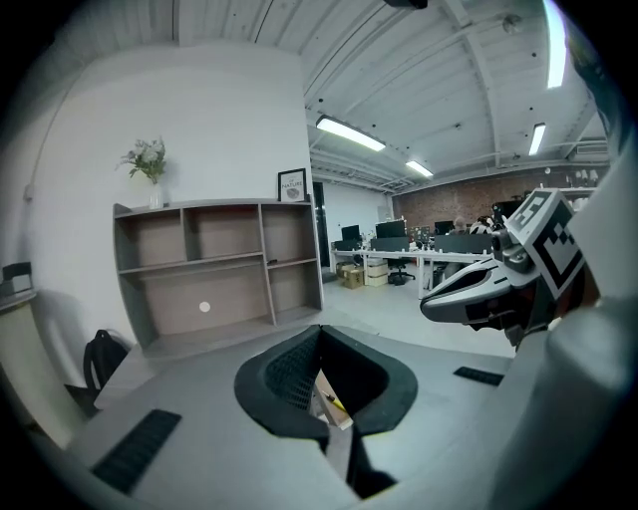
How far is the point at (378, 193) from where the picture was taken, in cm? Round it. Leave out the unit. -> 504
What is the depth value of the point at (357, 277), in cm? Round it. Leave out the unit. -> 327
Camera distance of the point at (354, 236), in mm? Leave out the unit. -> 3604
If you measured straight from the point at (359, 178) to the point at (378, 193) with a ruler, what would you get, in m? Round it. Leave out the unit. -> 1.21
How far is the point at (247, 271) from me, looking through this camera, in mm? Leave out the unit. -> 710
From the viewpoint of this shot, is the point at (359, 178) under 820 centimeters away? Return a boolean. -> True
